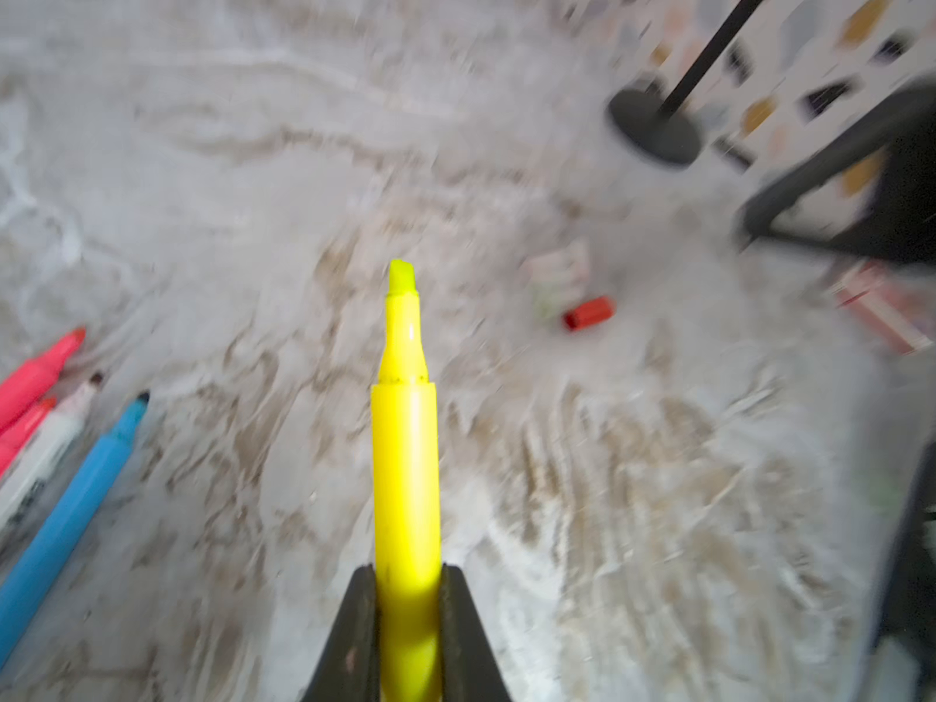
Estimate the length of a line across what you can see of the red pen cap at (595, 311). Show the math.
Real size ≈ 4.2 cm
Edges: (565, 324), (614, 303)
Size in pixels = √((614 − 565)² + (324 − 303)²) = 53 px
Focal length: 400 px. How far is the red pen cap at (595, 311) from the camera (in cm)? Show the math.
Depth = focal length × real size ÷ size in pixels = 400 × 4.2 ÷ 53 = 31.7 cm
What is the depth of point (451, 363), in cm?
26.2
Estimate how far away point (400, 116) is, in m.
0.360
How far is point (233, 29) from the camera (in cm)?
35.4
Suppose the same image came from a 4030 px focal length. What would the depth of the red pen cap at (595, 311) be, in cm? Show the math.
Depth = focal length × real size ÷ size in pixels = 4030 × 4.2 ÷ 53 = 319.4 cm
